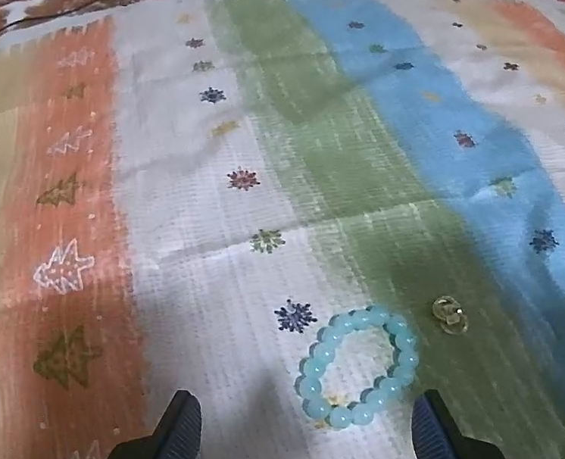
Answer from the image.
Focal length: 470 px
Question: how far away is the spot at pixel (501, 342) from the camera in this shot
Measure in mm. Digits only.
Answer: 254

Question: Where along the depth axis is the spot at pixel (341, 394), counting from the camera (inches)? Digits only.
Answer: 9.1

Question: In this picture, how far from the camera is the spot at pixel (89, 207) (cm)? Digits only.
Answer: 31.2

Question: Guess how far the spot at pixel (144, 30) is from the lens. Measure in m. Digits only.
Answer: 0.497

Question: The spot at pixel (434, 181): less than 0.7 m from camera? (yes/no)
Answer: yes

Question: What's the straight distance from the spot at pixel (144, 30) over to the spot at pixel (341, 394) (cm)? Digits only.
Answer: 46.1

